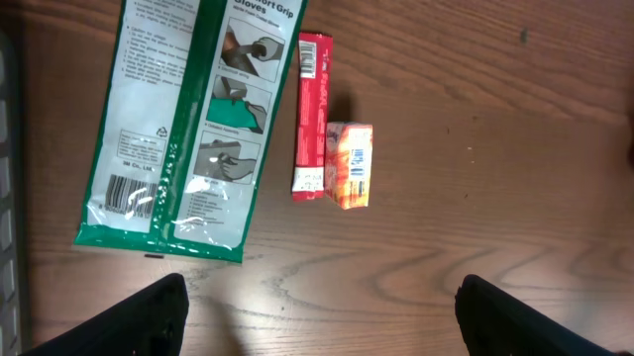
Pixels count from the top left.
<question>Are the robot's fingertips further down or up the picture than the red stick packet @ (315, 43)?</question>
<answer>down</answer>
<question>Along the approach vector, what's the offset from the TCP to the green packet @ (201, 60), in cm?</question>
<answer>20.4 centimeters</answer>
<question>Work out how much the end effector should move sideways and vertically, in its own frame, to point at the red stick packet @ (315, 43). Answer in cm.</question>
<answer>left 0.4 centimeters, up 5.5 centimeters</answer>
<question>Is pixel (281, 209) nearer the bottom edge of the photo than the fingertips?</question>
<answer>no</answer>
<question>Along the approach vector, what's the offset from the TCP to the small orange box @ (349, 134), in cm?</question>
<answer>19.0 centimeters</answer>
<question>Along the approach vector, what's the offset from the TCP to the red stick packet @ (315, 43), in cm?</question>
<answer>24.7 centimeters</answer>
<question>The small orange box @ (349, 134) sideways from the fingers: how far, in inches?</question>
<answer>right 1.0 inches</answer>
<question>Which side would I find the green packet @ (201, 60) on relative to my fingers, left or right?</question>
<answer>left</answer>
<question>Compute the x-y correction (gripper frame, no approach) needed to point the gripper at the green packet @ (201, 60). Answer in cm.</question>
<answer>left 9.5 centimeters, up 4.4 centimeters</answer>
